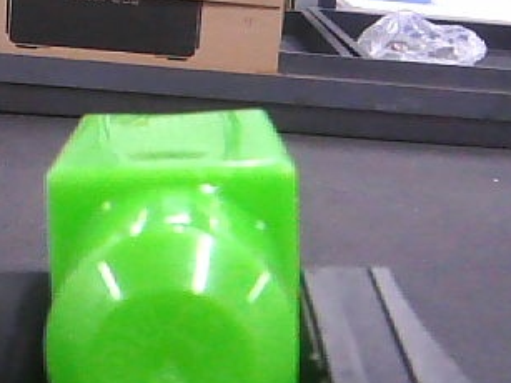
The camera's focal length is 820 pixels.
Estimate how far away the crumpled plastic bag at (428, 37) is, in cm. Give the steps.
Real size ~ 24.9 cm
Endpoints: (362, 33), (484, 42)
Size in the image = sqrt((484 - 362)**2 + (42 - 33)**2) = 122 px
Depth = focal length * real size / size in the image = 820 * 24.9 / 122 = 167.4 cm
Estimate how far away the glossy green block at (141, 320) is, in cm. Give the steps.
Real size ~ 2.8 cm
Endpoints: (46, 323), (301, 316)
Size in the image = sqrt((301 - 46)**2 + (323 - 316)**2) = 255 px
Depth = focal length * real size / size in the image = 820 * 2.8 / 255 = 9.0 cm
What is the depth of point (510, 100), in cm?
104.9
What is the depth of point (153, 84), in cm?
100.8
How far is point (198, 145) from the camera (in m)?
0.102
